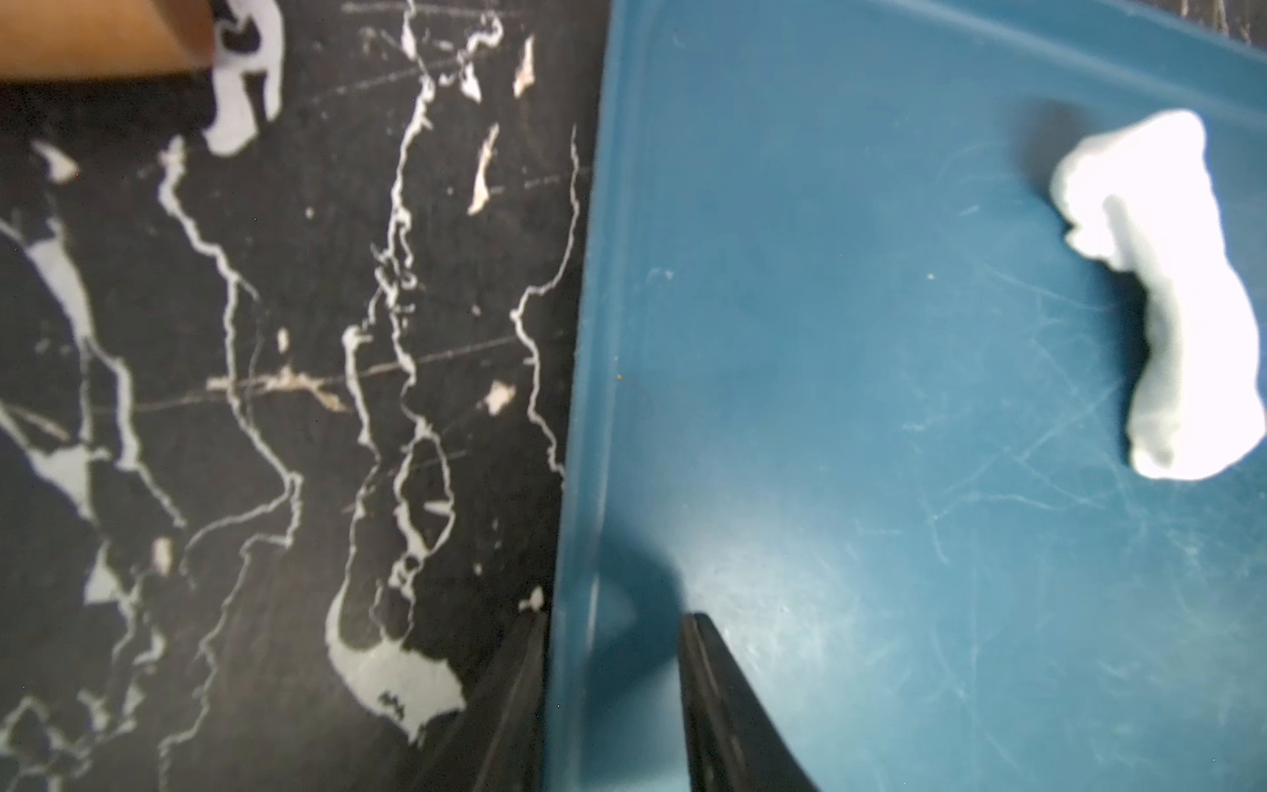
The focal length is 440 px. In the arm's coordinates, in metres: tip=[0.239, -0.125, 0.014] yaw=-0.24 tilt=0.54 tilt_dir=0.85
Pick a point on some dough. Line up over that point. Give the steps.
Dough: at (1132, 193)
Spot straight below the gripper: (618, 632)
Offset right in the image: about 0.120 m
Offset up in the image: about 0.092 m
Image right, in the arm's axes = (cos(yaw), sin(yaw)) = (cos(-0.24), sin(-0.24)) = (0.971, -0.238)
Image up, in the arm's axes = (-sin(yaw), cos(yaw)) = (0.238, 0.971)
Move = offset right * image right + offset up * image up = 0.120 * (0.971, -0.238) + 0.092 * (0.238, 0.971) = (0.138, 0.061) m
Target = tip + move = (0.239, -0.125) + (0.138, 0.061) = (0.377, -0.064) m
Distance to move = sqrt(0.138^2 + 0.061^2) = 0.151 m
Lined up before moving (within 0.02 m)? 0.151 >= 0.02, so no
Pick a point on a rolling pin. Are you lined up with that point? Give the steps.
Rolling pin: at (129, 47)
Spot straight below the gripper: (618, 632)
Offset right in the image: about -0.081 m
Offset up in the image: about 0.100 m
Image right, in the arm's axes = (cos(yaw), sin(yaw)) = (cos(-0.24), sin(-0.24)) = (0.971, -0.238)
Image up, in the arm's axes = (-sin(yaw), cos(yaw)) = (0.238, 0.971)
Move = offset right * image right + offset up * image up = -0.081 * (0.971, -0.238) + 0.100 * (0.238, 0.971) = (-0.055, 0.116) m
Target = tip + move = (0.239, -0.125) + (-0.055, 0.116) = (0.184, -0.009) m
Distance to move = sqrt((-0.055)^2 + 0.116^2) = 0.128 m
Lined up (within 0.02 m)? 0.128 >= 0.02, so no
